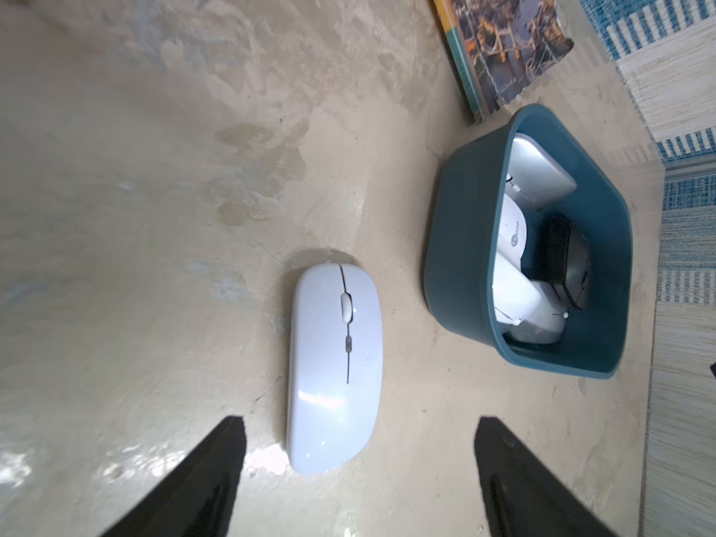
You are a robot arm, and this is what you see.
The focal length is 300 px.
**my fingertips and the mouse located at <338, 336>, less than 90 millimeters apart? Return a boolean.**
true

